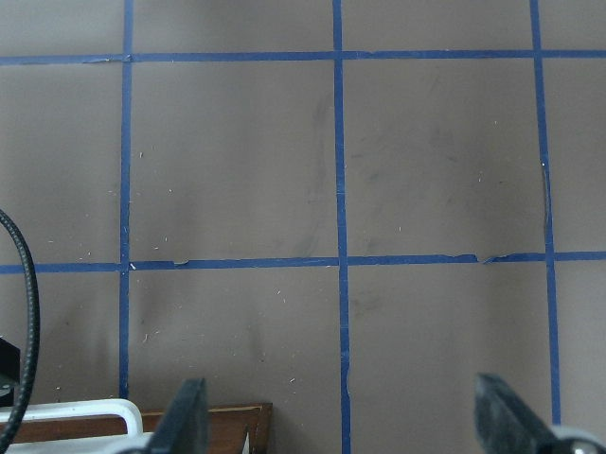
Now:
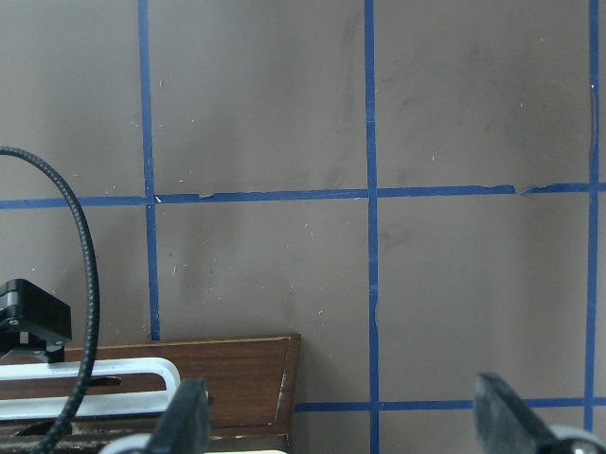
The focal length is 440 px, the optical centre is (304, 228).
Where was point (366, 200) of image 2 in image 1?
[337, 267]
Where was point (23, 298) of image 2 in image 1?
moved
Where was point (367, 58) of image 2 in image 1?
[337, 135]
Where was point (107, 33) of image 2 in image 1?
[91, 107]
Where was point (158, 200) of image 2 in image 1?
[133, 266]
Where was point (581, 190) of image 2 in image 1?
[539, 259]
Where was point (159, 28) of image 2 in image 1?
[141, 104]
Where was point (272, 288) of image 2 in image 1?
[244, 356]
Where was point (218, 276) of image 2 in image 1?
[190, 344]
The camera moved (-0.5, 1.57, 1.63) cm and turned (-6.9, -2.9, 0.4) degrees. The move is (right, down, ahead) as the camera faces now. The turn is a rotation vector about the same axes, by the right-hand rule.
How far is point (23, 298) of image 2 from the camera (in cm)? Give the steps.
Match in image 1: it moved, so can't triangulate
Estimated depth ≈ 29.5 cm
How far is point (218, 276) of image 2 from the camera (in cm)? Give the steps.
Match in image 1: (190, 344)
Lens distortion: small
With the camera's turn undone = (190, 344) rotated by (6.9, 2.9, -0.4) degrees = (217, 288)
Disparity in y = 288 − 276 = 12 px
Pixels from centre = 288 − 228 = 60 px
Depth = (focal length × move down − pixels from centre × move ahead) / disparity = (440 × 1.57 − 60 × 1.63) / 12 = (690.8 − 97.8) / 12 = 593 / 12 = 49.4 cm
